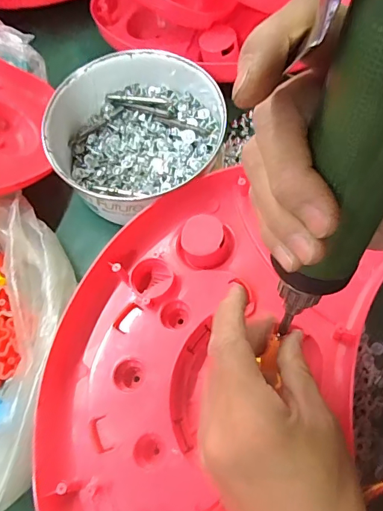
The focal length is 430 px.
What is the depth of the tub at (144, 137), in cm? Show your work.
Opposite edges: (56, 174), (211, 76)
True span ≈ 15.4 cm
Apparent span = √((211 - 56)² + (174 - 76)²) = 183 px
Distance from the camera = focal length · true span / apparent span = 430 · 15.4 / 183 = 36.2 cm
